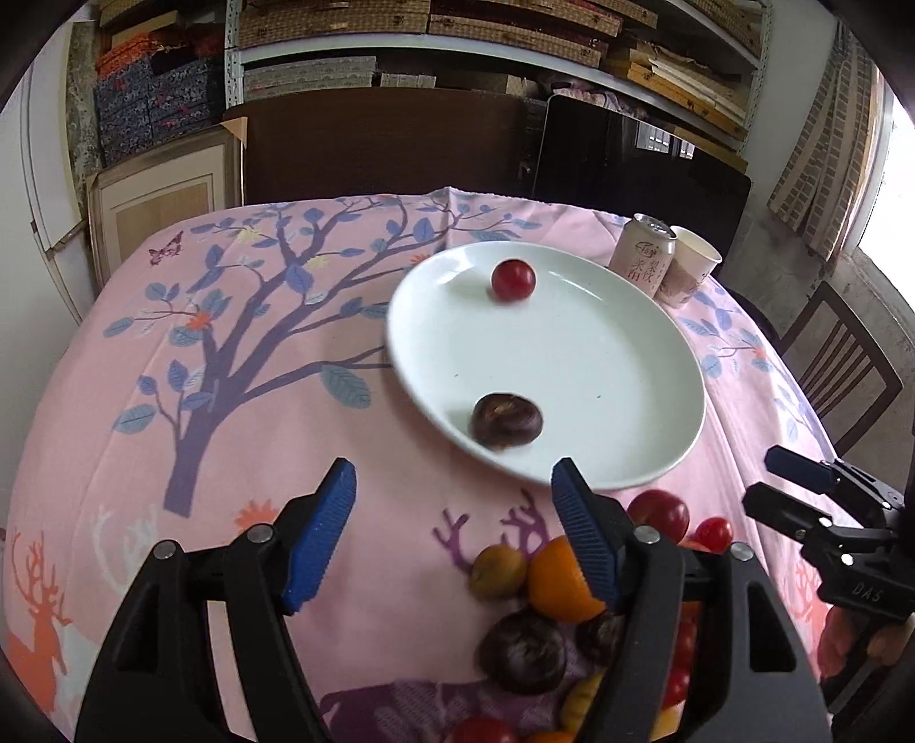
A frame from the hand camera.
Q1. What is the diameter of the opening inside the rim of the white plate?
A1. 244 mm

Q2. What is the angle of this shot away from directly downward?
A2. 41 deg

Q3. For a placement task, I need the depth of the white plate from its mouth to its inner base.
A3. 31 mm

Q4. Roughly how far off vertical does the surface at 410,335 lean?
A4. 45 deg

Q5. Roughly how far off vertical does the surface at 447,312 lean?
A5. 73 deg

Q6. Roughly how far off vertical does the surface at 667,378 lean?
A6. 54 deg

